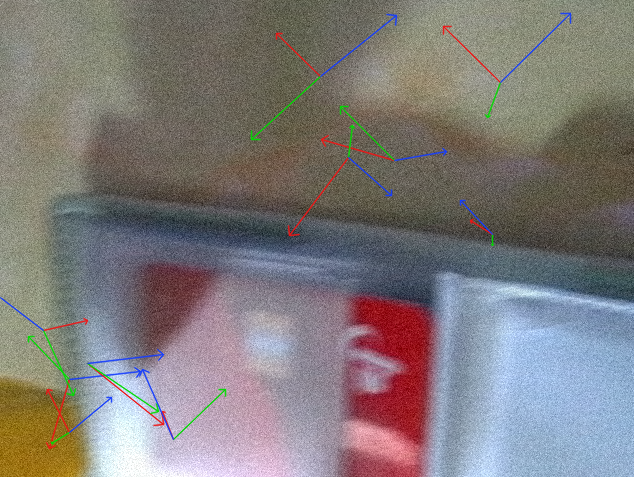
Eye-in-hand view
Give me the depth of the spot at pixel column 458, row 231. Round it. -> ~11cm
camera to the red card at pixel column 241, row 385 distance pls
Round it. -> ~13cm
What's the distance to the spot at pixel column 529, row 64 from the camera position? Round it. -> ~10cm
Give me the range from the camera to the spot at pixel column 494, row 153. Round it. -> ~10cm
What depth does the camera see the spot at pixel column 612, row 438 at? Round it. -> ~9cm
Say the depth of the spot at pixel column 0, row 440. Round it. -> ~11cm
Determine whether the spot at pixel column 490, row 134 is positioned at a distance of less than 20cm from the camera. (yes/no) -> yes
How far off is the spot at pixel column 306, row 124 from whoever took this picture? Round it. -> ~12cm
